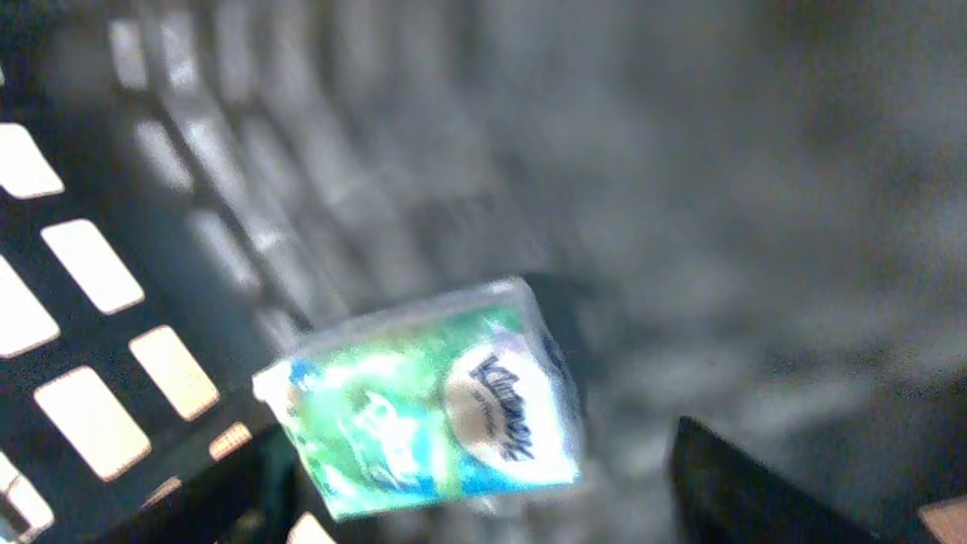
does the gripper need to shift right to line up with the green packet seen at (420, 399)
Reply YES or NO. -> NO
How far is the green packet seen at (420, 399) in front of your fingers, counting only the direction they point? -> Close to 0.9 inches.
